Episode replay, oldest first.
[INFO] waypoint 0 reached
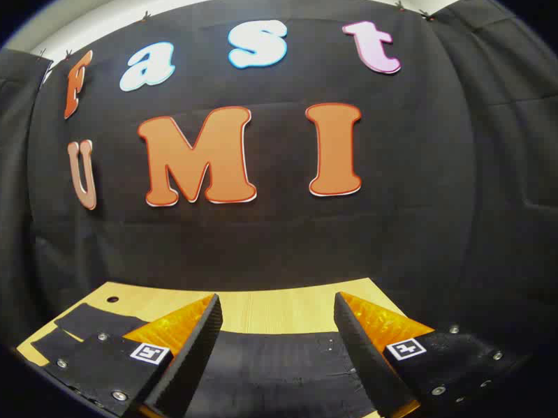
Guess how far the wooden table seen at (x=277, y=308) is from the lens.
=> About 61.0 cm.
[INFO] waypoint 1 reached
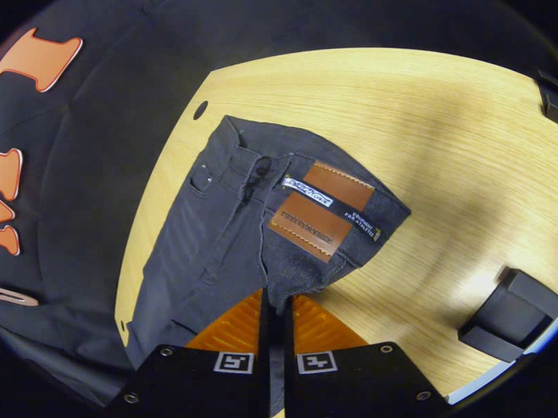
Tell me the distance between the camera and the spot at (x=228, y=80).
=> About 38.7 cm.
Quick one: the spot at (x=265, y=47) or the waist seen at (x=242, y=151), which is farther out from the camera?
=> The spot at (x=265, y=47).
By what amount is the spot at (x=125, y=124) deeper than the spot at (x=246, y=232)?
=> About 19.8 cm.
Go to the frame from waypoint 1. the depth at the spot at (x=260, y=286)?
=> About 17.0 cm.
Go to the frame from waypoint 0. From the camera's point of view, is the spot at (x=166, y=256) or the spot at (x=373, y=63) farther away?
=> The spot at (x=166, y=256).
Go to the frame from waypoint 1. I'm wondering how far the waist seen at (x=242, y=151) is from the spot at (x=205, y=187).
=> About 7.7 cm.
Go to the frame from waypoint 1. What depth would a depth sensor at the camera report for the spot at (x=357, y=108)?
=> About 18.4 cm.
